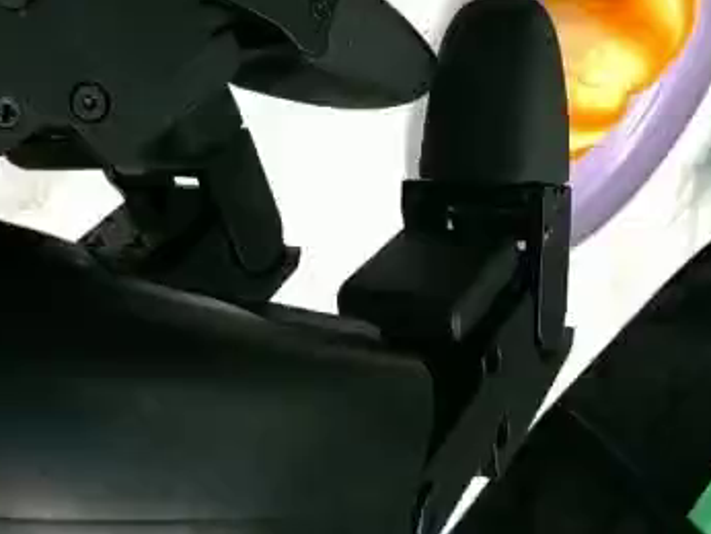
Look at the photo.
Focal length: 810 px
Checking: how far is the surface at (625, 200) from my camera right now? 417 mm
Camera-to-surface at (309, 239) range? 313 mm
Checking: how far is the surface at (699, 452) from my camera right now? 933 mm
